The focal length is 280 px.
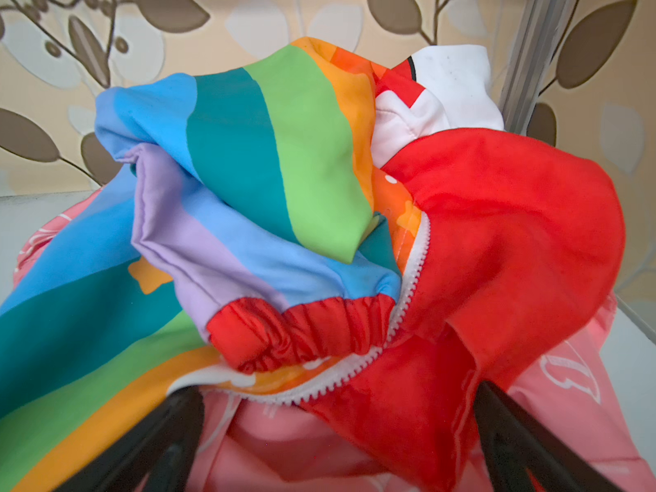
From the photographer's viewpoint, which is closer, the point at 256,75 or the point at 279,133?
the point at 279,133

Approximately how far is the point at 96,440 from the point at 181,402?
0.087 feet

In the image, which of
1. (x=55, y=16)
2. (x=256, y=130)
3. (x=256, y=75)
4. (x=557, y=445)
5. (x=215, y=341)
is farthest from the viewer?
(x=55, y=16)

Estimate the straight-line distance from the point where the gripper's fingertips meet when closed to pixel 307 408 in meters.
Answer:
0.019

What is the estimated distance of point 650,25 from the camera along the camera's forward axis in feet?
0.793

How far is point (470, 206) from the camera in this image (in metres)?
0.160

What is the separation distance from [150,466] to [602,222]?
0.641 feet

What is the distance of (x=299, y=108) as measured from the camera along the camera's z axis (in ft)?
0.410

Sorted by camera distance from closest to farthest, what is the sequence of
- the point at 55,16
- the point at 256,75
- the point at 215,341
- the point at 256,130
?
1. the point at 215,341
2. the point at 256,130
3. the point at 256,75
4. the point at 55,16

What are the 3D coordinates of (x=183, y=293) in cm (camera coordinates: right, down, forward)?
(-5.0, 1.5, 9.7)

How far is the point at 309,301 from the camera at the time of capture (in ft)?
0.367

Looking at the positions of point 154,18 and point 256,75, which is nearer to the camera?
point 256,75

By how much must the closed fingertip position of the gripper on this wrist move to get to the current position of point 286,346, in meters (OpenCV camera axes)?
(-0.016, -0.016, 0.001)

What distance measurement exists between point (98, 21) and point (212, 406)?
46.7 centimetres

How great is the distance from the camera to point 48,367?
0.102 meters

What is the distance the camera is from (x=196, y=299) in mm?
95

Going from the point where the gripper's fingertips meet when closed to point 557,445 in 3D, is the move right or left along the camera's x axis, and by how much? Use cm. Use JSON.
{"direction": "right", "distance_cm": 5.2}

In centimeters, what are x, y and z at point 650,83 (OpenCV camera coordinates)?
(30.4, -14.3, 24.7)

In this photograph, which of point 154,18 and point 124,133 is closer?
point 124,133

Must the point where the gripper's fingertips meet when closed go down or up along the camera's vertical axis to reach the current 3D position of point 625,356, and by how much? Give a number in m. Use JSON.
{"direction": "down", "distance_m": 0.028}

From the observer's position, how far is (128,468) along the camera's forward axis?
0.067m

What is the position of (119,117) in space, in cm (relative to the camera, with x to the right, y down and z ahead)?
(-9.1, -5.3, 12.2)

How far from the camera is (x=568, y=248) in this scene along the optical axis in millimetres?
132

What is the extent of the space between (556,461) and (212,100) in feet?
0.551

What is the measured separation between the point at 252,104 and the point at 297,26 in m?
0.306

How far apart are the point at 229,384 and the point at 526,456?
0.284 ft

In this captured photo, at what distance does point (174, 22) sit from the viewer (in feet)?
1.142
